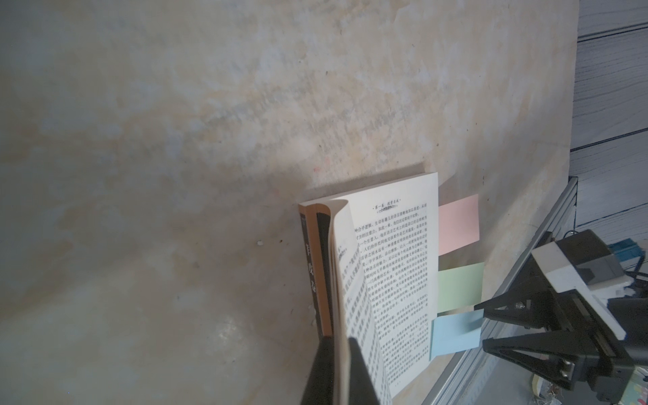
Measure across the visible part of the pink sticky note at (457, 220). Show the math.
Physical span ≈ 4.9 cm
Edge pixels: (457, 200), (459, 247)
Span in pixels = √((459 - 457)² + (247 - 200)²) = 47 px
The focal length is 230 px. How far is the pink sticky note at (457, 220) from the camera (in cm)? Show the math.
Distance = focal length × physical span / span in pixels = 230 × 4.9 / 47 = 24.0 cm
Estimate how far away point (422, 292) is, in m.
0.23
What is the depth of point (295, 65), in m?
0.14
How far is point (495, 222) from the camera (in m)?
0.34
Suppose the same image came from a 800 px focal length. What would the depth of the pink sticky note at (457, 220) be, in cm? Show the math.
Distance = focal length × physical span / span in pixels = 800 × 4.9 / 47 = 83.4 cm
